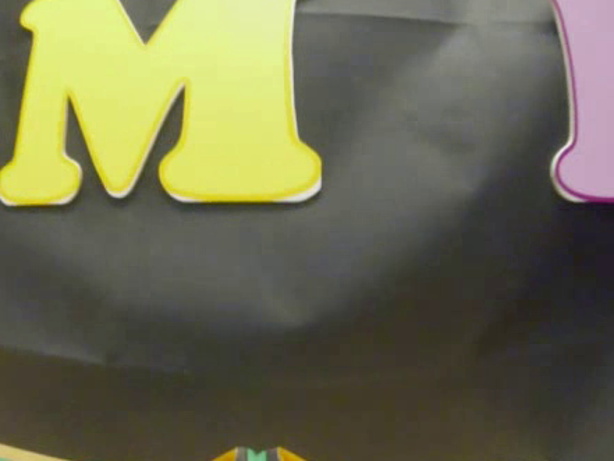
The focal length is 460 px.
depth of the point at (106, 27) roughly 15.9 inches
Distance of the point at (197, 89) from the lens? roughly 15.3 inches
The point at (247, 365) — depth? roughly 15.0 inches
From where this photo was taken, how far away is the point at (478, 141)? roughly 14.3 inches
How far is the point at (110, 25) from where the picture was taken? roughly 15.9 inches
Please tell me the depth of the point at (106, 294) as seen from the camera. roughly 14.7 inches
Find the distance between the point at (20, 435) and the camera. roughly 15.9 inches
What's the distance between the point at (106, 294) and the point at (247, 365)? roughly 5.9 inches
